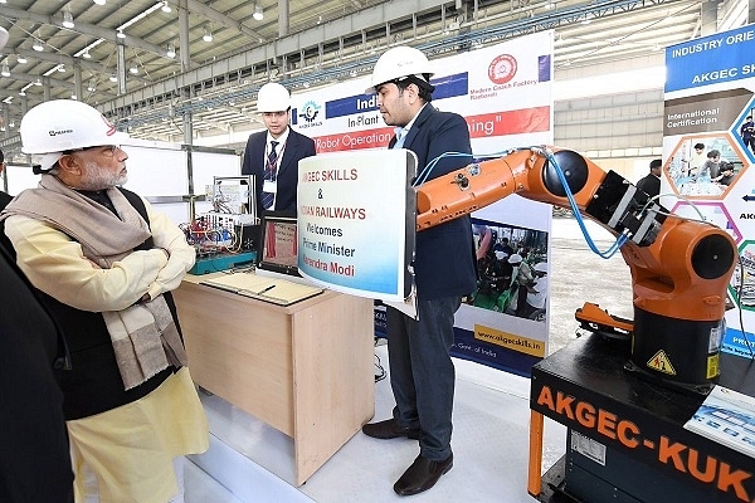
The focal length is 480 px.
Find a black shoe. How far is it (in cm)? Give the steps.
Location: (390, 430)
Edges: (363, 428), (418, 433)
Size in pixels = √((418 - 363)² + (433 - 428)²) = 55 px
True size ≈ 23.6 cm
Distance = focal length · true size / size in pixels = 480 · 23.6 / 55 = 206.0 cm
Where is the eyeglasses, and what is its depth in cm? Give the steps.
Location: (101, 147)
Edges: (63, 152), (120, 149)
Size in pixels = √((120 - 63)² + (152 - 149)²) = 57 px
True size ≈ 17.1 cm
Distance = focal length · true size / size in pixels = 480 · 17.1 / 57 = 144.0 cm
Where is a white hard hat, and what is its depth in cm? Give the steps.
Location: (64, 130)
Edges: (20, 132), (126, 133)
Size in pixels = √((126 - 20)² + (133 - 132)²) = 106 px
True size ≈ 29.8 cm
Distance = focal length · true size / size in pixels = 480 · 29.8 / 106 = 134.9 cm
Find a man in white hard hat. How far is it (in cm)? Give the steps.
Location: (430, 273)
Edges: (419, 50), (427, 488)
Size in pixels = √((427 - 419)² + (488 - 50)²) = 438 px
True size ≈ 151.9 cm
Distance = focal length · true size / size in pixels = 480 · 151.9 / 438 = 166.5 cm
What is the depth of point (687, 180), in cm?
249.6
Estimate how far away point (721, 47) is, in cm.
228.0
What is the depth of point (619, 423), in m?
1.239
